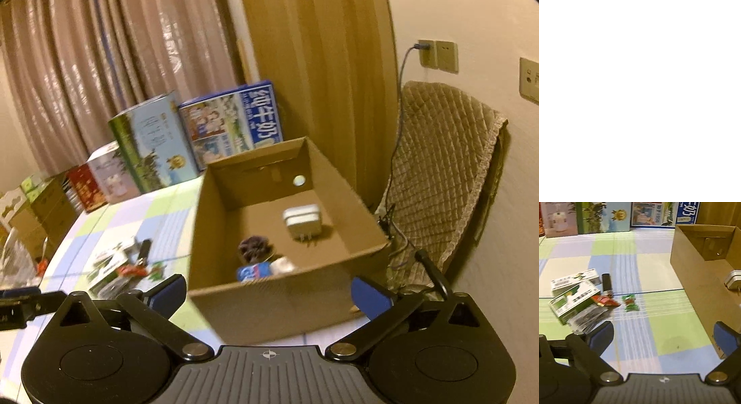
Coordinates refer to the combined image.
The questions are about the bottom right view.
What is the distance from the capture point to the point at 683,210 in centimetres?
66.1

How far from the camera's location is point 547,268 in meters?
0.507

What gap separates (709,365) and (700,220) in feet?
2.405

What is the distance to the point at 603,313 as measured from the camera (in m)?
0.411

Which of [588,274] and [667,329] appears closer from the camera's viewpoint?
[667,329]

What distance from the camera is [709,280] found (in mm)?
332

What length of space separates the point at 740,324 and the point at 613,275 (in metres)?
0.353

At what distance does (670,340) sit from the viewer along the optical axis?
370mm

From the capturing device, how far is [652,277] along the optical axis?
0.506 meters

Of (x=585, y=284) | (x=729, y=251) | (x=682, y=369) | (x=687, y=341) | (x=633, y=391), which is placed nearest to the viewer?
(x=633, y=391)

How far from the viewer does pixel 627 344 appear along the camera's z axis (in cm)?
36.2

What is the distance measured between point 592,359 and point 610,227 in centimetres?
65.5

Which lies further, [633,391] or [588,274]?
[588,274]

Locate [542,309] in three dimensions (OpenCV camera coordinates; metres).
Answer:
(-0.237, 0.021, 0.404)

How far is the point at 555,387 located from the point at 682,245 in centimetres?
43.8

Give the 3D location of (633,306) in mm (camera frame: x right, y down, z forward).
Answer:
(-15, 7, 426)

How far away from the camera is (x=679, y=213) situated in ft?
2.204
